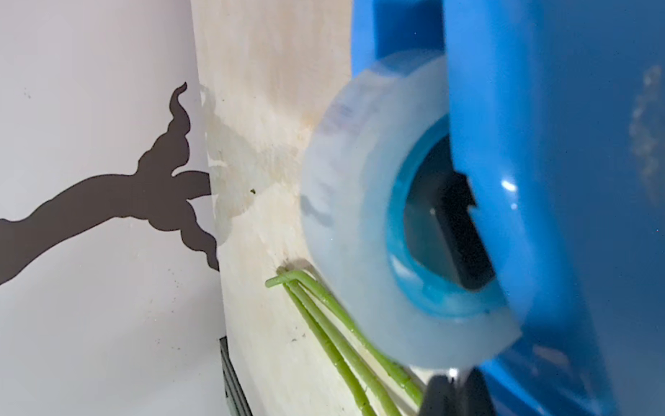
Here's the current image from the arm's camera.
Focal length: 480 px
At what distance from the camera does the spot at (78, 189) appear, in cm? Depth: 66.0cm.
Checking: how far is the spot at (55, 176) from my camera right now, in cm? 64.8cm or so.
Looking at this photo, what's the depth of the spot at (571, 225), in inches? Estimated at 2.5in.
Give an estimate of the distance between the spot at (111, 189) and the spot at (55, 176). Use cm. My estimate is 5.5cm.
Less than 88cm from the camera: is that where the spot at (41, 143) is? Yep.
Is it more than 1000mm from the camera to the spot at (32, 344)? Nope.
